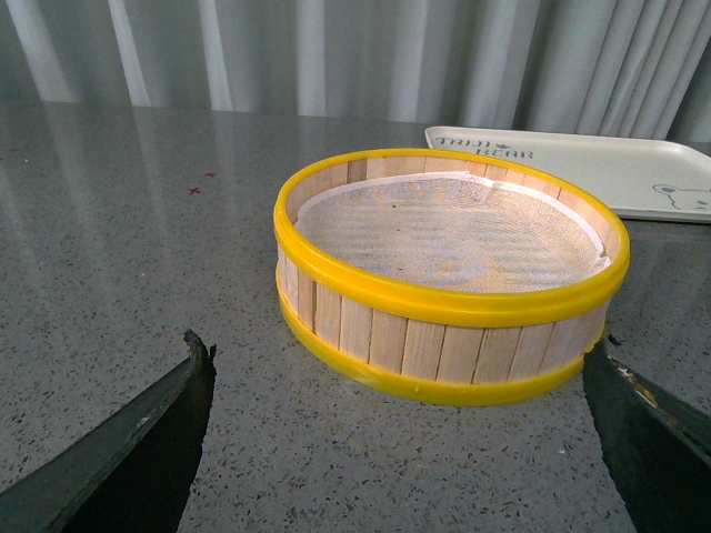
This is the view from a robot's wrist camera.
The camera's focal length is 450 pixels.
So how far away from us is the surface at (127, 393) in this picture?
roughly 8.8 inches

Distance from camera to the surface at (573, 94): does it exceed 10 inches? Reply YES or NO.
YES

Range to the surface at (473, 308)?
roughly 7.7 inches

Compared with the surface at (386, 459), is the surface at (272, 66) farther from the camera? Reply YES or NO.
YES

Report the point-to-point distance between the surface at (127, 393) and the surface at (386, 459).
roughly 5.3 inches

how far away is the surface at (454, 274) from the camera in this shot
roughly 11.1 inches

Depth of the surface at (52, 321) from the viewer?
roughly 10.6 inches

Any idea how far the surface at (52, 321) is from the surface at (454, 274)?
roughly 9.9 inches

